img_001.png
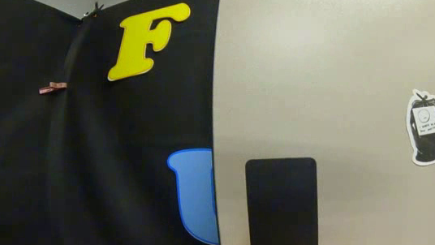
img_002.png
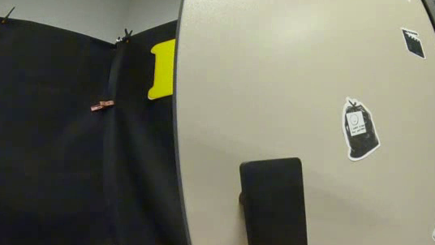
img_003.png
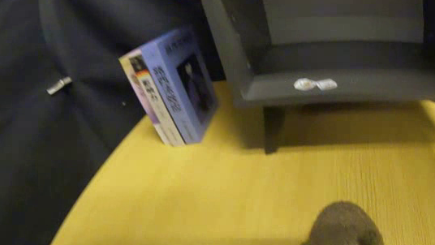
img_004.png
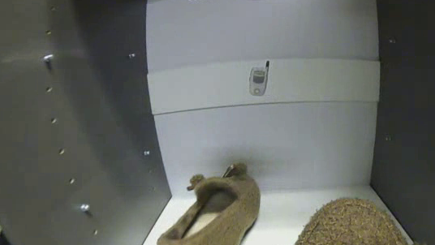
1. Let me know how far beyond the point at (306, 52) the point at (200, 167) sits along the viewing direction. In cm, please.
6.9 centimeters.
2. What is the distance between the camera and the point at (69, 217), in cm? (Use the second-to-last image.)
45.4 centimeters.
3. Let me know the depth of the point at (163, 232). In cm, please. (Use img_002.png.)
91.7 centimeters.
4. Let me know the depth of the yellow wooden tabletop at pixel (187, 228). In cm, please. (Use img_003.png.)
33.4 centimeters.
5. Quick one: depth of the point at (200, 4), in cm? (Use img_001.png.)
78.2 centimeters.
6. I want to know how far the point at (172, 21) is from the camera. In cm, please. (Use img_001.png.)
78.7 centimeters.
